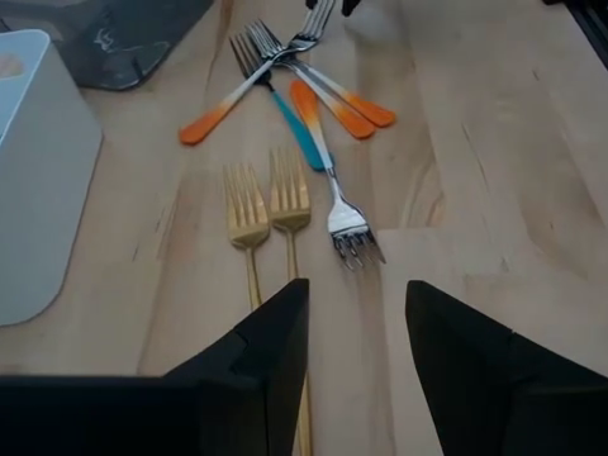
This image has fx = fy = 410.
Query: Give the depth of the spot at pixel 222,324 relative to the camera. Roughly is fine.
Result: 239 millimeters
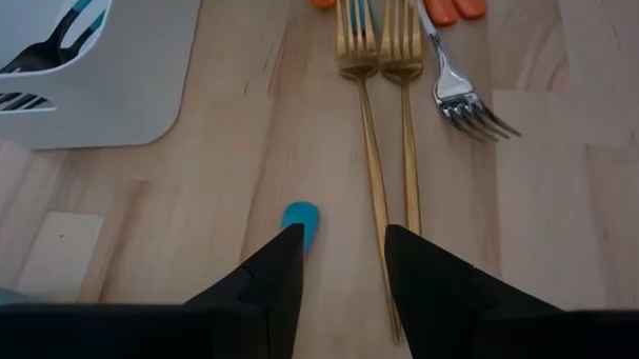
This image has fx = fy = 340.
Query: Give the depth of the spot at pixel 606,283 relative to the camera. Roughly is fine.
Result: 164 millimeters
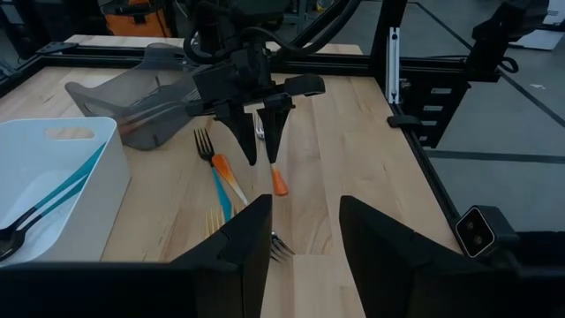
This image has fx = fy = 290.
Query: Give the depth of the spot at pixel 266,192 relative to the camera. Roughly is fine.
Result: 381 millimeters
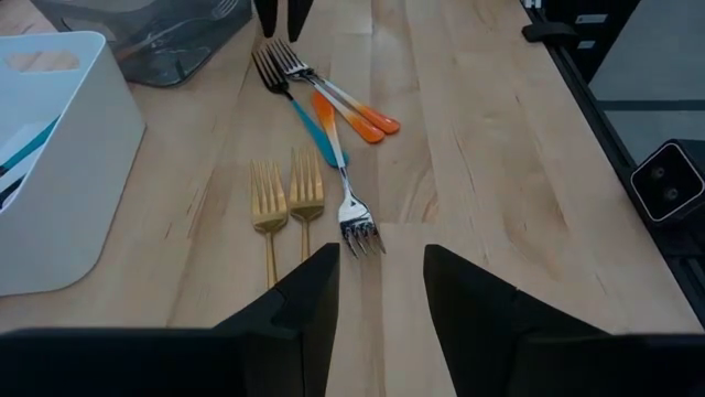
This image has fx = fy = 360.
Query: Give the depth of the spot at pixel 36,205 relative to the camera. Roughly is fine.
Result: 199 millimeters
